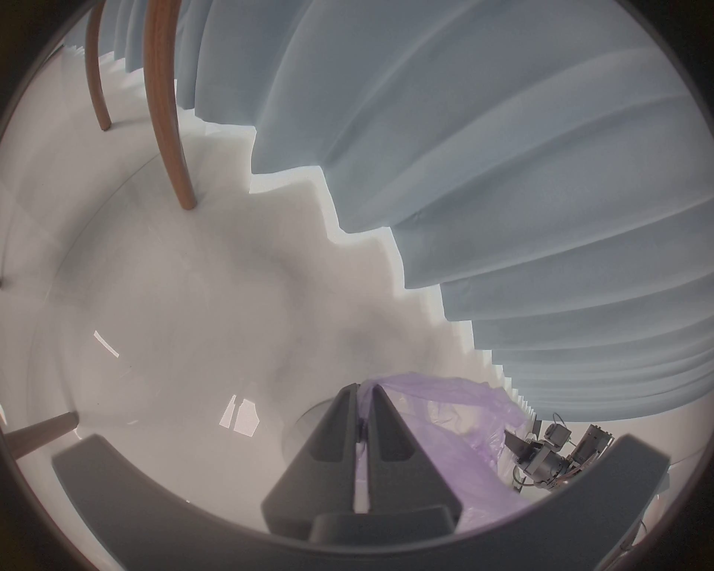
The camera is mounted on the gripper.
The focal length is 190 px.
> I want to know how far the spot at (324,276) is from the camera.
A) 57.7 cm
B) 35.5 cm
B
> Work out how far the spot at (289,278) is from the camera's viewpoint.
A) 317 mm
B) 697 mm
A
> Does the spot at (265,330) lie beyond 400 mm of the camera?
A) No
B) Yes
A
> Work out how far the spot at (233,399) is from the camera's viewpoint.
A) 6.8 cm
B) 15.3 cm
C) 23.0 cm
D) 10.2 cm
C
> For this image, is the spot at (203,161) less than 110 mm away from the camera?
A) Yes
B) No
B
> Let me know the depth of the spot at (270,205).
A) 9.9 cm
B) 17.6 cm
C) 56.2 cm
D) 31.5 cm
D
